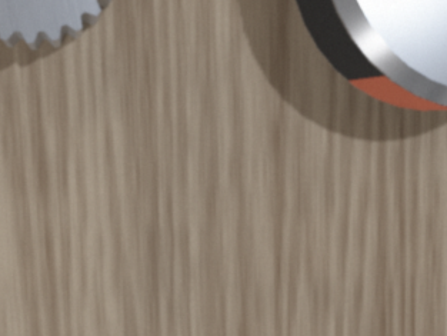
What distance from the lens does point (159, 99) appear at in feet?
0.65

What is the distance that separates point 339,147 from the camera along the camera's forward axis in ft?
0.69

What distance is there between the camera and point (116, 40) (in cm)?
19.6

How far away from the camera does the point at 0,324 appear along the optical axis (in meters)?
0.20

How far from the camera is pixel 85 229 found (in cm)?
19.8

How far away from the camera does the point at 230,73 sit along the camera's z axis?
0.665ft

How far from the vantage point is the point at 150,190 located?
0.657 feet
